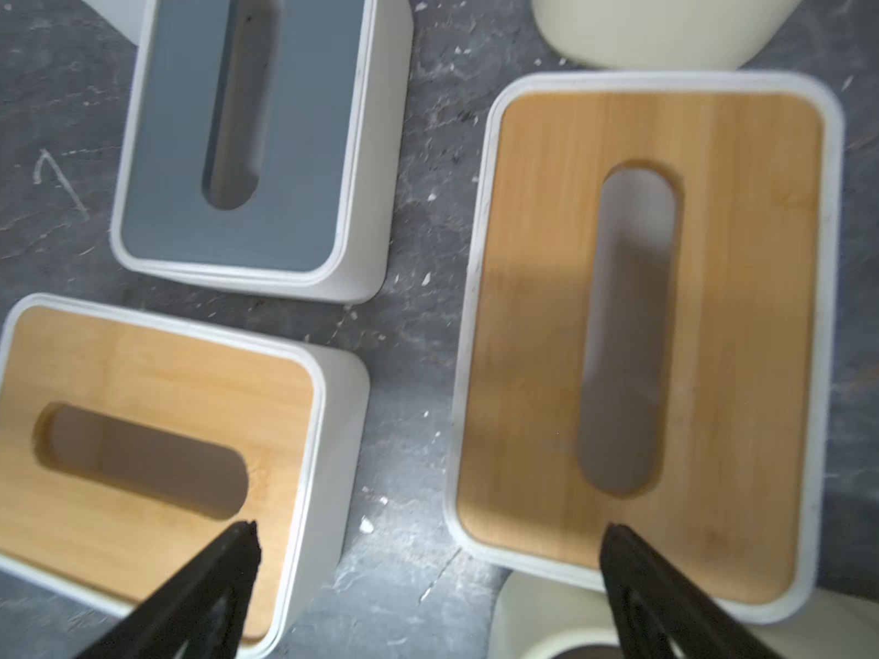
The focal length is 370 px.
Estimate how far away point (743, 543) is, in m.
0.127
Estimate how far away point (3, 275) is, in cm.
26.6
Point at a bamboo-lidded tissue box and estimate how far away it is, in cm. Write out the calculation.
Position in the image: (738, 319)
Edge pixels: (461, 325), (832, 352)
Apparent size = sqrt((832 - 461)**2 + (352 - 325)**2) = 372 px
Real size ~ 13.1 cm
Distance = focal length * real size / apparent size = 370 * 13.1 / 372 = 13.0 cm
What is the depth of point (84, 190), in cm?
25.9
